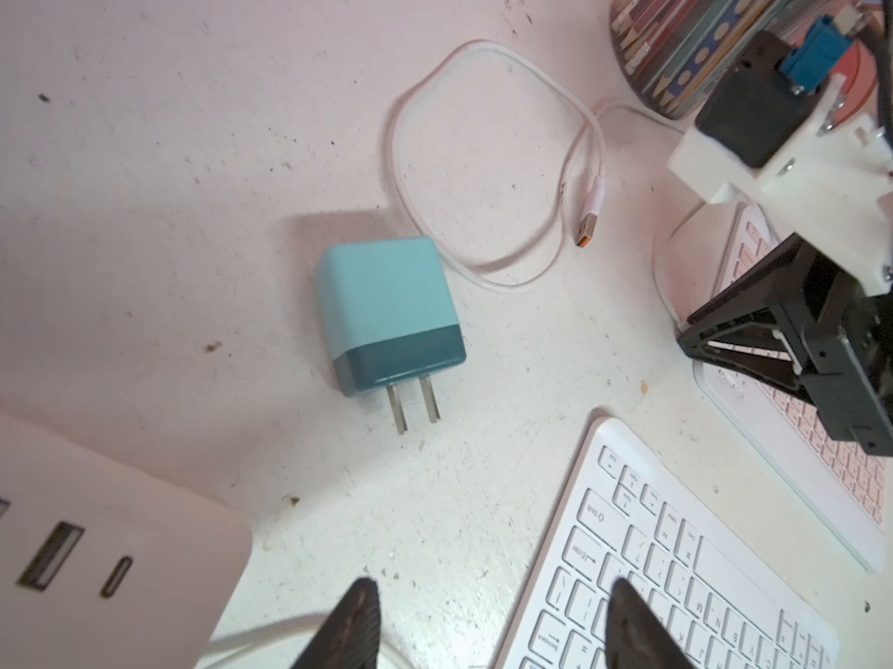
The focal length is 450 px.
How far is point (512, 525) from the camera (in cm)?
18.7
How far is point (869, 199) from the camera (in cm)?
17.5
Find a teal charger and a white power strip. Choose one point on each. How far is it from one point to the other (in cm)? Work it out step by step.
Teal charger: pixel (392, 327), depth ≈ 14.5 cm
White power strip: pixel (22, 558), depth ≈ 9.4 cm
Offset across the image ≈ 8.1 cm
Depth offset = 14.5 - 9.4 = 5.1 cm
Distance = sqrt(offset across the image^2 + depth offset^2) = sqrt(8.1^2 + 5.1^2) = 9.6 cm
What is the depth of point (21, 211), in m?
0.12
